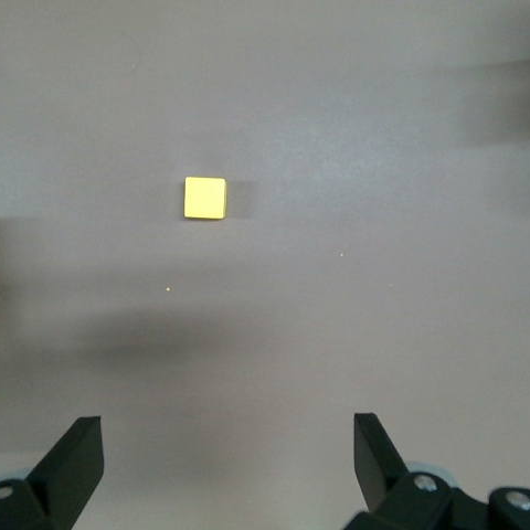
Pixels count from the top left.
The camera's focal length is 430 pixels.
Query: Could you work out the full three-part move from my fingertips to the yellow block, in centimeters?
Result: 4.8 cm left, 10.0 cm up, 38.0 cm forward
